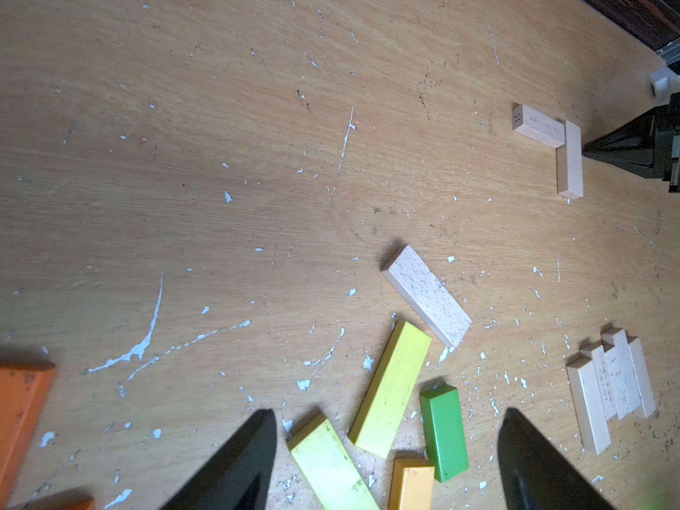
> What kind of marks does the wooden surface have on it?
It has pale scratches and small chipped spots scattered across it.
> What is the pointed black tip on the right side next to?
A pale upright block
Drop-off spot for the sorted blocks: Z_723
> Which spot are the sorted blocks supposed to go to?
The sorted blocks should go to Z_723.
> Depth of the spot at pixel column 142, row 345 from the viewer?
around 19cm
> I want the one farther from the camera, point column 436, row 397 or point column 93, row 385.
point column 436, row 397
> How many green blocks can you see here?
One
